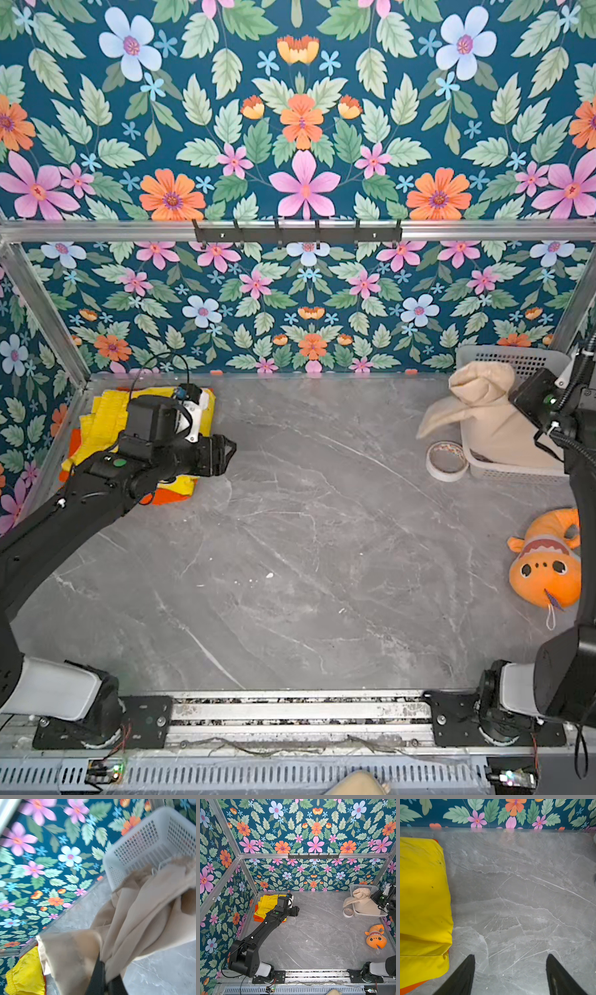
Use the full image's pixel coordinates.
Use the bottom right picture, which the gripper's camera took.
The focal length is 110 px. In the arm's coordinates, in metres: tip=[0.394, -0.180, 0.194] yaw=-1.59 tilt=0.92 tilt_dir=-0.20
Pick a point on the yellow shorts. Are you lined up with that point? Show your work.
Yellow shorts: at (403, 900)
Going straight down, the gripper lands at: (492, 956)
Offset right in the picture ≈ -0.171 m
Offset up in the picture ≈ 0.088 m
Picture right, in the arm's axes = (cos(yaw), sin(yaw)) = (cos(-1.59), sin(-1.59)) = (-0.019, -1.000)
Picture up, in the arm's axes = (-sin(yaw), cos(yaw)) = (1.000, -0.019)
Move = offset right * picture right + offset up * picture up = -0.171 * (-0.019, -1.000) + 0.088 * (1.000, -0.019) = (0.091, 0.169) m
New position = tip + move = (0.394, -0.180) + (0.091, 0.169) = (0.485, -0.011) m
Distance to move = sqrt(0.091^2 + 0.169^2) = 0.192 m
Lined up (within 0.02 m)? 0.192 >= 0.02, so no
